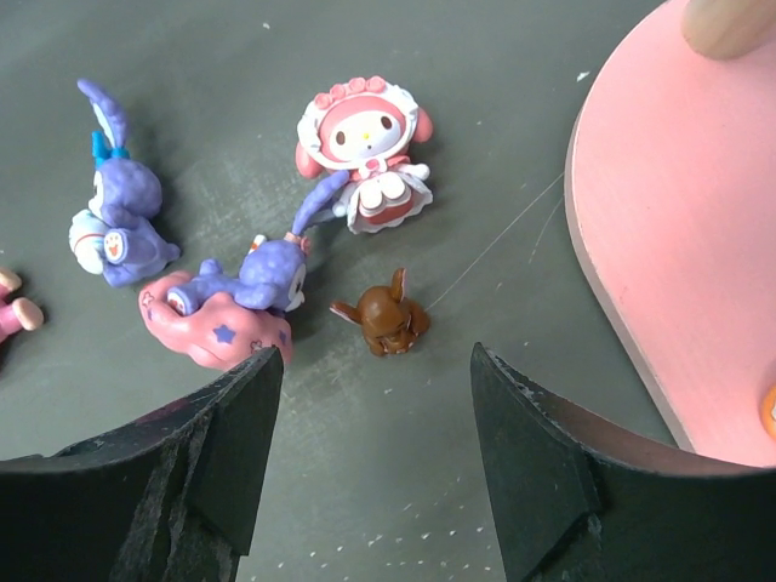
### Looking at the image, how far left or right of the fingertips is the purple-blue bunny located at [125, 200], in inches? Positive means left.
4.5

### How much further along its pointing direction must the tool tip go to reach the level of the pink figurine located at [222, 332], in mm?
20

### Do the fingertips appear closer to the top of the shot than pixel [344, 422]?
Yes.

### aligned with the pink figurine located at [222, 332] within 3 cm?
No.

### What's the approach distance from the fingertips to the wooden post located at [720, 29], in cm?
10.2

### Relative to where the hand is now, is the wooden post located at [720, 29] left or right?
right

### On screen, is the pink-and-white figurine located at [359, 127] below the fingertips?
No.

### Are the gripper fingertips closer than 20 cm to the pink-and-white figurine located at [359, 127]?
Yes.

